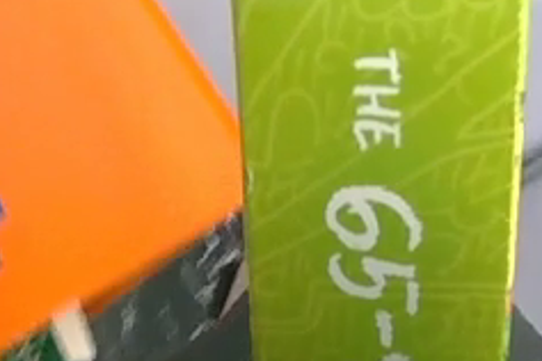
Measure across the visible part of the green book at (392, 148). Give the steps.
Physical size ≈ 2.4 cm
Edges: (245, 148), (520, 148)
Size in the image = 520 - 245 = 275 px
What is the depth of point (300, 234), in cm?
8.0
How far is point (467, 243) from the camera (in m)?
0.080
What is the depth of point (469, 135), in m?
0.077
